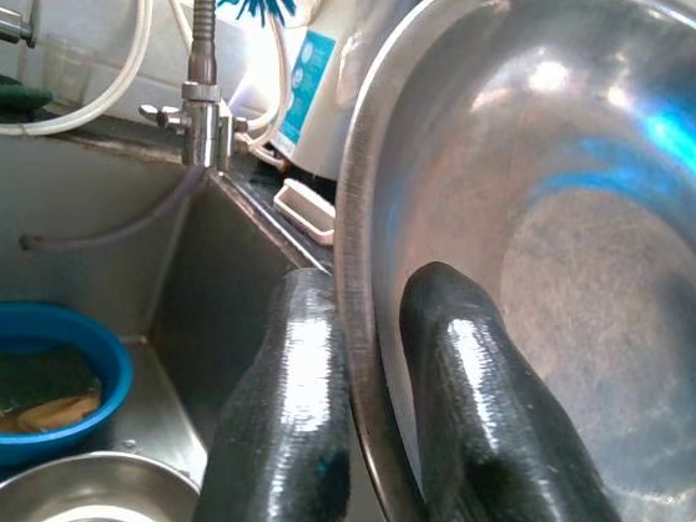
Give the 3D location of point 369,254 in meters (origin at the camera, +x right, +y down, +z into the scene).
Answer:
(0.004, -0.001, 0.085)

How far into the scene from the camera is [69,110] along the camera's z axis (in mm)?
413

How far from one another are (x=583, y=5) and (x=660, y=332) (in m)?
0.103

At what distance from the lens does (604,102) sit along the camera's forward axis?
0.547 ft

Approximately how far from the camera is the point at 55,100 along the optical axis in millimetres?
410

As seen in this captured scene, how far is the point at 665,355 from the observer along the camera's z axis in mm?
154

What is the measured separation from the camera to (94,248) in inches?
18.00

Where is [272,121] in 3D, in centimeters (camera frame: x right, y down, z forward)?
(-5.7, -10.5, 36.9)

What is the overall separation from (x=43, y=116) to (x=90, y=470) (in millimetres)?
281

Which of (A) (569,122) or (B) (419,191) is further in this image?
(A) (569,122)

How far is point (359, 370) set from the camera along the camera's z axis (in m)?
0.079

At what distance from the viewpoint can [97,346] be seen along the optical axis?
1.485 feet

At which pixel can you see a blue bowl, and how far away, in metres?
(28, 385), 0.408 metres

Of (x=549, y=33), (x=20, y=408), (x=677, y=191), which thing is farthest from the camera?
(x=20, y=408)

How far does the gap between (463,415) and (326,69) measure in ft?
1.400

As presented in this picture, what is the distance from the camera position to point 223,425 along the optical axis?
6.1 centimetres

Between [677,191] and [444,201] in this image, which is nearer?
[444,201]

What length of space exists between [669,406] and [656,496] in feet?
0.088
